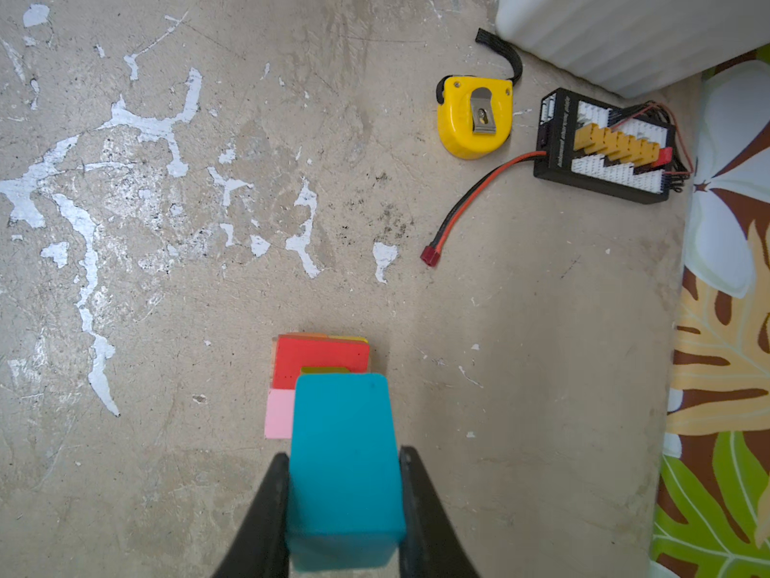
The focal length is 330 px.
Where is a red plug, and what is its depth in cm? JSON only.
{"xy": [429, 256], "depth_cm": 26.1}
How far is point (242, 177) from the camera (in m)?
0.24
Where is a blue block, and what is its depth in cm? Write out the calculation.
Position in the image: (345, 518)
Edge pixels: (289, 472), (399, 472)
Apparent size = 399 - 289 = 110 px
Physical size: about 2.8 cm
Distance from the camera = focal length * physical size / apparent size = 330 * 2.8 / 110 = 8.4 cm
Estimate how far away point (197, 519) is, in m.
0.23
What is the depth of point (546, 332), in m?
0.30
